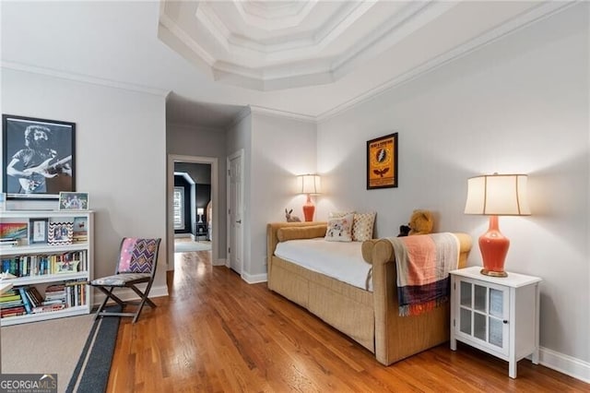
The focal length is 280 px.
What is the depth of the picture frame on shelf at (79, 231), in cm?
302.7
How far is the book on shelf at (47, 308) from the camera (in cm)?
276.4
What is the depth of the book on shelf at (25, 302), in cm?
269.5
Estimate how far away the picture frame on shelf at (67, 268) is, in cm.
287.1
